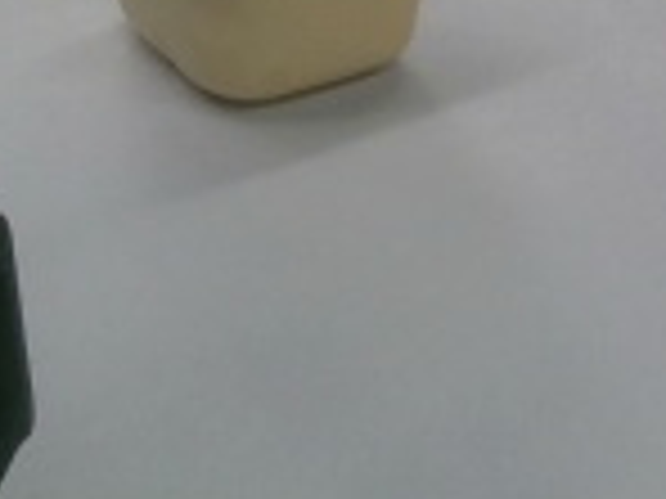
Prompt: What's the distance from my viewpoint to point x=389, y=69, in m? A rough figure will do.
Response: Around 0.33 metres.

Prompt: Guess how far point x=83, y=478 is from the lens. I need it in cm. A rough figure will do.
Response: Its depth is about 20 centimetres.

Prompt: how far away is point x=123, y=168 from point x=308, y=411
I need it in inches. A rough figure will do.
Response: Around 4 inches.

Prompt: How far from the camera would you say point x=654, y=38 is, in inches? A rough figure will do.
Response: Roughly 15 inches.

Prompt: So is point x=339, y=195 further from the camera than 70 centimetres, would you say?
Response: Nope.

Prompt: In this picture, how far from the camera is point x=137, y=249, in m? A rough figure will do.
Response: 0.25 metres from the camera.

